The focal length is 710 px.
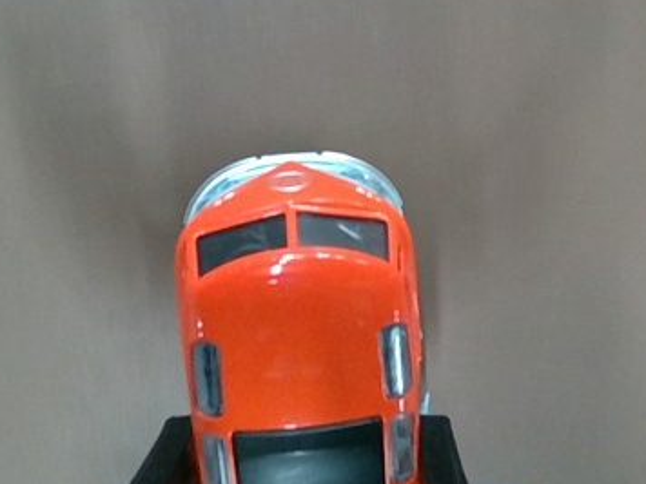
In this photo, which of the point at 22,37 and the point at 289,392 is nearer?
the point at 289,392

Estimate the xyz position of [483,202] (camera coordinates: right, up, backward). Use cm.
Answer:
(4.1, 1.0, -17.7)

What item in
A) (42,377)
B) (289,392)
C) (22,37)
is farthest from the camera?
(42,377)

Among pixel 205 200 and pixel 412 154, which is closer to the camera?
pixel 205 200

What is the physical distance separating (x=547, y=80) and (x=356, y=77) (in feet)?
0.156

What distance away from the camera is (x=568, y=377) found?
0.626 ft

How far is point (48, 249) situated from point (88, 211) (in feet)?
0.045

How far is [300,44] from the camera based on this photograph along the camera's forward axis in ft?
0.538

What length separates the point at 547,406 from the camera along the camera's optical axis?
192 millimetres

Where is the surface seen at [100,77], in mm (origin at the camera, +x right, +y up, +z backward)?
(-52, 39, -163)

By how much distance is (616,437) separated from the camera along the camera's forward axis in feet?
0.644

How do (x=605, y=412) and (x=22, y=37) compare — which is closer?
(x=22, y=37)

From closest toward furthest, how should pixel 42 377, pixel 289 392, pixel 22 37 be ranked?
1. pixel 289 392
2. pixel 22 37
3. pixel 42 377

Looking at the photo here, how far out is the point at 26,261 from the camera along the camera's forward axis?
17.3 cm

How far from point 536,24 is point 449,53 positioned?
0.023 metres

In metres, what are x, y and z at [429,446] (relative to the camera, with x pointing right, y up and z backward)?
(0.022, -0.041, -0.145)

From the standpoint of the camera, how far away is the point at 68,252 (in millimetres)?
173

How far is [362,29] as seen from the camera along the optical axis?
6.45 inches

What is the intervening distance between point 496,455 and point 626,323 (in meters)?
0.051

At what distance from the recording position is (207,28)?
0.162m

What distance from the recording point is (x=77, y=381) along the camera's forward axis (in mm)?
182

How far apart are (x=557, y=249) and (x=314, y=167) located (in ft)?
0.240

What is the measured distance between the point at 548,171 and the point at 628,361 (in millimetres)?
59
